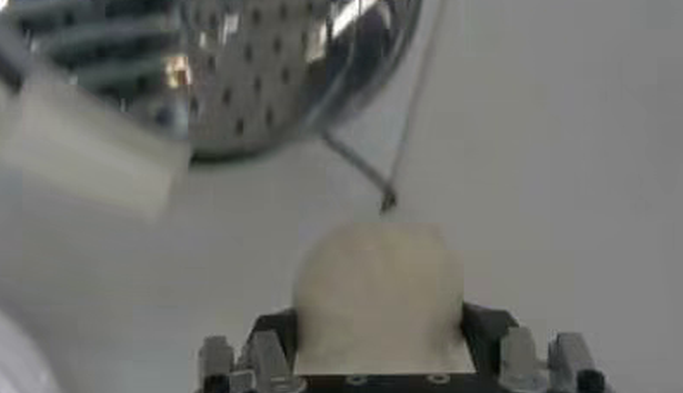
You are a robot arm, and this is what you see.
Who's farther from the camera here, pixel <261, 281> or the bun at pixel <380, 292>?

pixel <261, 281>

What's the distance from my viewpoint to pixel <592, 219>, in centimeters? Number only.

42.7

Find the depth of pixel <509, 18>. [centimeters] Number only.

61.3

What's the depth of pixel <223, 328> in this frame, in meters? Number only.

0.517

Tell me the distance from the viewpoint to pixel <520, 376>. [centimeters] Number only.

16.3

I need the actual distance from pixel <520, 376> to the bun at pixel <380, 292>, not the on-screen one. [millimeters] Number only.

83

